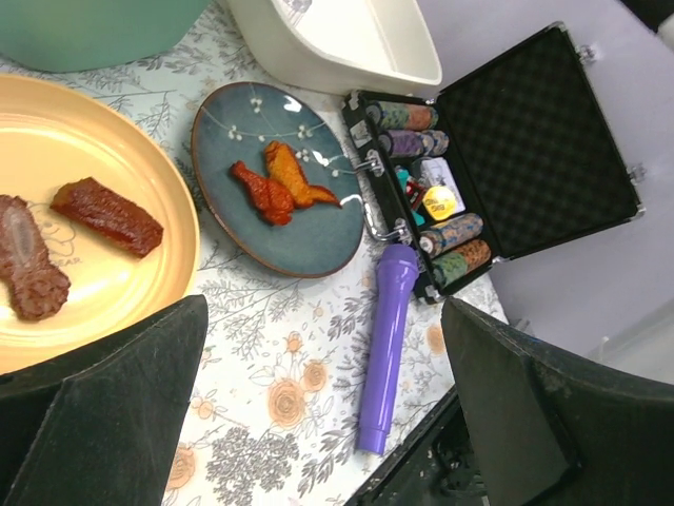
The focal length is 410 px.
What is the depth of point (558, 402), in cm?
7.5
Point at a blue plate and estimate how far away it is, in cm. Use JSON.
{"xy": [244, 116], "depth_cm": 41.5}
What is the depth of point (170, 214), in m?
0.328
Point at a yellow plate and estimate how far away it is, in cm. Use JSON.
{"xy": [61, 137], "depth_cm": 29.4}
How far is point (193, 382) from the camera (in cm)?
13.5
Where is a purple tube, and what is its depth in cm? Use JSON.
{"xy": [398, 271], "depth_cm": 47.3}
